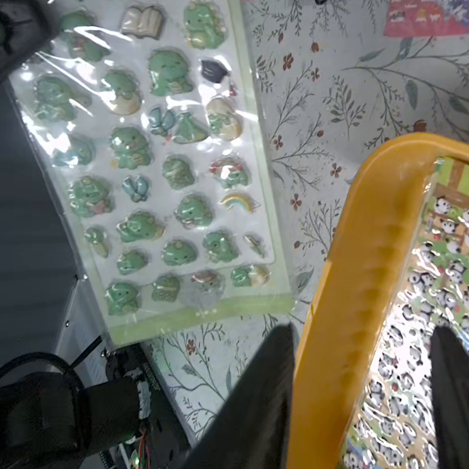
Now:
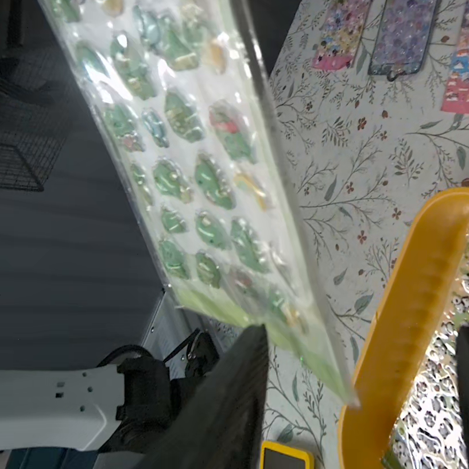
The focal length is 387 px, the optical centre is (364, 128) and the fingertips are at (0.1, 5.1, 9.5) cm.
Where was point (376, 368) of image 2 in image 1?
[320, 365]
